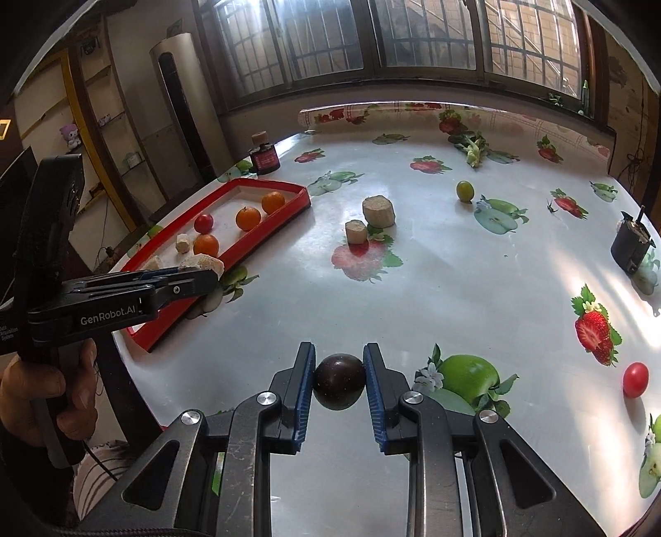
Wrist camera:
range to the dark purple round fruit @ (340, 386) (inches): 4.2
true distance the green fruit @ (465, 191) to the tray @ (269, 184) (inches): 11.9
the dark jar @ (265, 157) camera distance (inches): 18.7
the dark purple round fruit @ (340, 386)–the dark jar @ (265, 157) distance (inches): 20.0
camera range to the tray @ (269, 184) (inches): 15.2
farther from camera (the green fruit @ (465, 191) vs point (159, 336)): green fruit @ (465, 191)
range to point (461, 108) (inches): 16.8
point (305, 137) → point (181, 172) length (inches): 69.8
